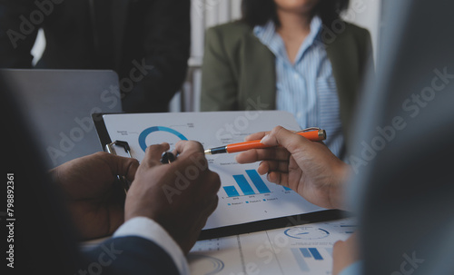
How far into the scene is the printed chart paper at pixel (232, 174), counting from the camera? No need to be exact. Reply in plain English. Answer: The camera's distance to the printed chart paper at pixel (232, 174) comes out to 65 cm.
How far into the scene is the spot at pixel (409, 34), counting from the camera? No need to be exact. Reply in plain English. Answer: The camera's distance to the spot at pixel (409, 34) comes out to 34 cm.
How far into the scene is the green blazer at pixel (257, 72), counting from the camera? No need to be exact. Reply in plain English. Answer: The camera's distance to the green blazer at pixel (257, 72) comes out to 111 cm.
